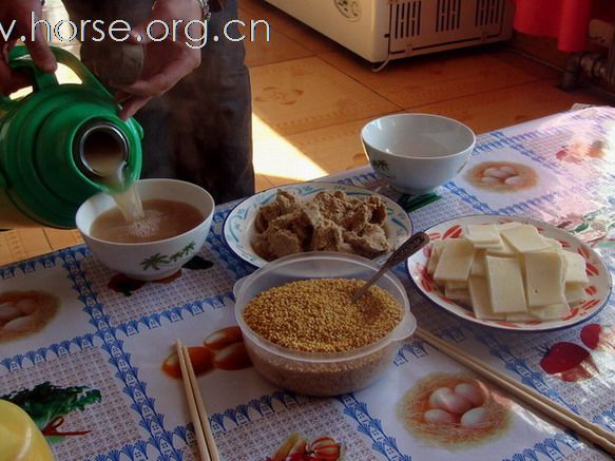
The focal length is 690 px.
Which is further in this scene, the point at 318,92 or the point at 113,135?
the point at 318,92

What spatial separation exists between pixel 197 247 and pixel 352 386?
0.26 meters

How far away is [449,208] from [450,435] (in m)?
0.40

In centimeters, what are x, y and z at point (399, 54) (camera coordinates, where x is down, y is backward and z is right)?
(-70, -276, 37)

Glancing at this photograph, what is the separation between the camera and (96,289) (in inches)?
31.5

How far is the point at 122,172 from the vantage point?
0.79m

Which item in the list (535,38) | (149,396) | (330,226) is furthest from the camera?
(535,38)

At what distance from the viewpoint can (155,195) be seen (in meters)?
0.87

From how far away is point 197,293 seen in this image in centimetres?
79

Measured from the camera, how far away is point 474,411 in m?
0.63

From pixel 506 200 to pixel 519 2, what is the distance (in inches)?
69.7

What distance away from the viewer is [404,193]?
0.97 metres

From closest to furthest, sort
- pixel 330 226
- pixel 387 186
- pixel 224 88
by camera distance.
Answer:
pixel 330 226 → pixel 387 186 → pixel 224 88

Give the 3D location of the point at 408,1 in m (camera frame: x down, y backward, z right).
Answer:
(-0.88, -2.66, 0.39)

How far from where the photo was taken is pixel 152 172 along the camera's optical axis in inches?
56.1

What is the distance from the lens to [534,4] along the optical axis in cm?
243

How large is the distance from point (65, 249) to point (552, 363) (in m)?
0.59

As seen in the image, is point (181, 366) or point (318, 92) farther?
point (318, 92)

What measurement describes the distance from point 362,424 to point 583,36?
2.13 meters

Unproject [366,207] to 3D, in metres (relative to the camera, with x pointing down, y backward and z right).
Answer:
(-0.03, -0.85, 0.07)

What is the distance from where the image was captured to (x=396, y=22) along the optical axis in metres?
2.69

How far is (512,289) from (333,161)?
1438mm

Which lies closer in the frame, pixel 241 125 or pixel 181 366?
pixel 181 366
